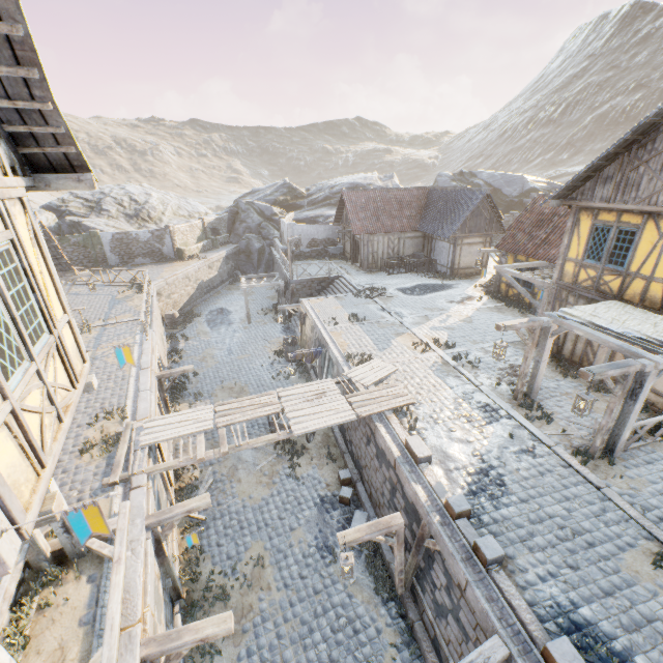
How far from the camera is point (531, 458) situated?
354 inches

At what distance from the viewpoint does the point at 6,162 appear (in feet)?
14.3

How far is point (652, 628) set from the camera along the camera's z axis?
5609 mm

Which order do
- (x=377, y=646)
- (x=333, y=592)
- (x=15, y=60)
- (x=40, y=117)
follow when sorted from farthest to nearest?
(x=333, y=592) → (x=377, y=646) → (x=40, y=117) → (x=15, y=60)

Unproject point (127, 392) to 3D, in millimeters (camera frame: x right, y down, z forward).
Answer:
(-7513, 2237, 12234)

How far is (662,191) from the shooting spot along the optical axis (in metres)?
9.41

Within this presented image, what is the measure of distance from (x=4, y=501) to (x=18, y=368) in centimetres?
148

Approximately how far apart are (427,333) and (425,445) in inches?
321

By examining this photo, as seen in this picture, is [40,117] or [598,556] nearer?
[40,117]

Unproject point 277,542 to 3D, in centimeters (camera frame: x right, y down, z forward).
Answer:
(-170, 660, 1038)

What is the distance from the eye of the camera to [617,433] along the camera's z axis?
8.66 m

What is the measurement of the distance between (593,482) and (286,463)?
386 inches

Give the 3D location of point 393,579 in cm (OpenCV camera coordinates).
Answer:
(171, 687, 918)

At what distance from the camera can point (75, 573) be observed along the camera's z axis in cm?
660

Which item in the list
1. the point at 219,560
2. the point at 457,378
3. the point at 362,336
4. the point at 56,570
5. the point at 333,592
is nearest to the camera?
the point at 56,570

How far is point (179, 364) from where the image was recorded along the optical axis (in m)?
20.5

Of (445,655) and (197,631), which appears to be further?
(445,655)

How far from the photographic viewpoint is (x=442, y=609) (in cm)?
739

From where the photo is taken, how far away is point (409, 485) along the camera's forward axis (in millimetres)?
8344

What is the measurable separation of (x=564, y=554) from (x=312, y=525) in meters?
6.99

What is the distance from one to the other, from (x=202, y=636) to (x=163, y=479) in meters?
6.10

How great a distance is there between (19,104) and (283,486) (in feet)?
39.3

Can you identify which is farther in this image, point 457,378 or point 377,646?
point 457,378
